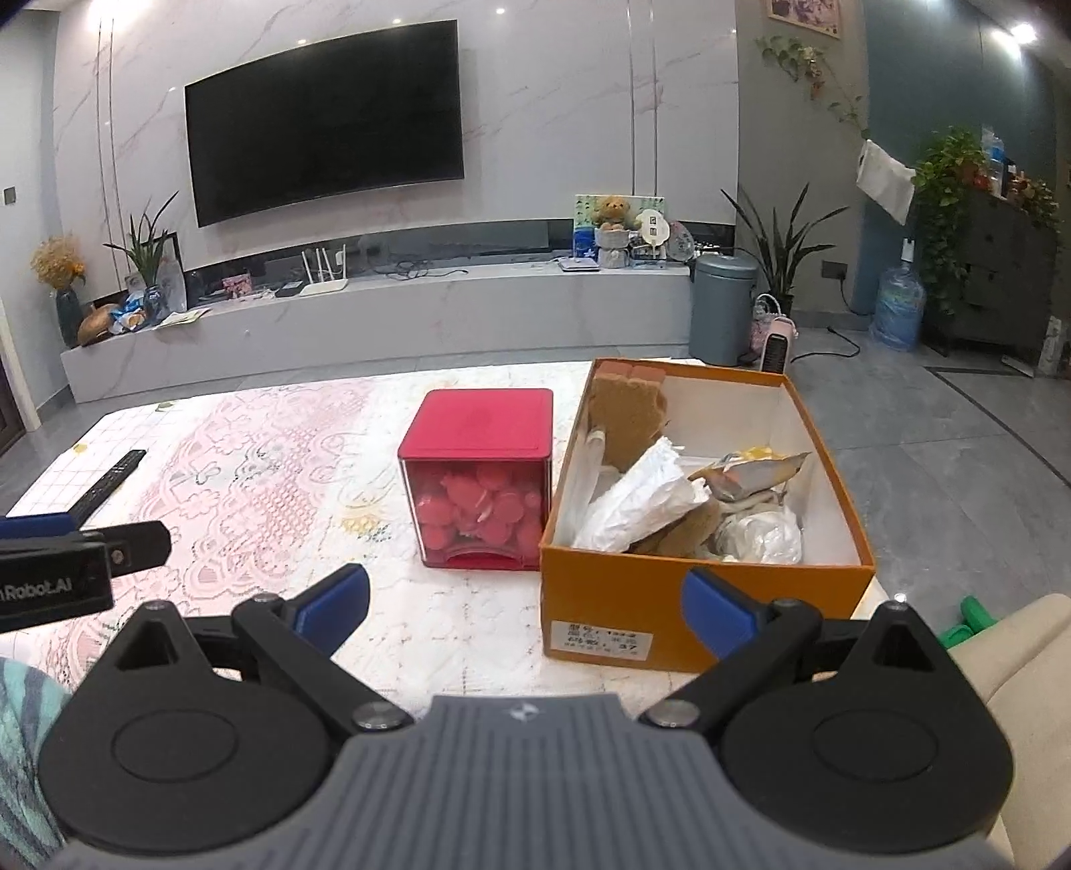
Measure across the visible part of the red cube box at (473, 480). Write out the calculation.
True span ≈ 15.5 cm
Opposite edges: (472, 568), (476, 389)
Span in pixels = √((476 - 472)² + (568 - 389)²) = 179 px
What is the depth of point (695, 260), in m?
1.68
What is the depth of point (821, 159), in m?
1.72
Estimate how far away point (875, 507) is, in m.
1.04
